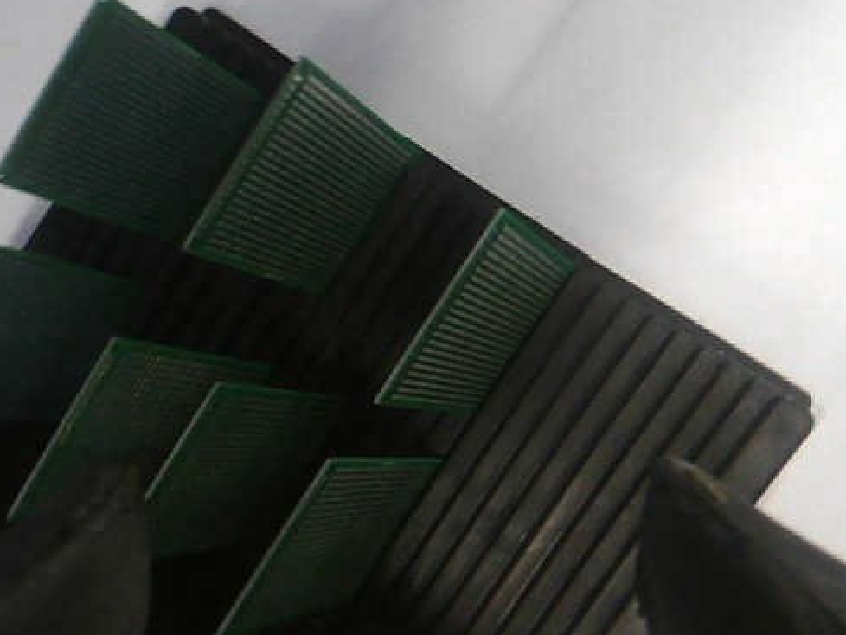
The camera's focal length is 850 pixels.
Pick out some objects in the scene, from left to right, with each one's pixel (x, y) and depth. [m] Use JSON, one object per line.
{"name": "green circuit board", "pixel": [134, 407], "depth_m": 0.251}
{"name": "green circuit board", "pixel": [225, 481], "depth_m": 0.256}
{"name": "green circuit board", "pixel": [319, 166], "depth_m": 0.252}
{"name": "green circuit board", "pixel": [462, 348], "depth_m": 0.248}

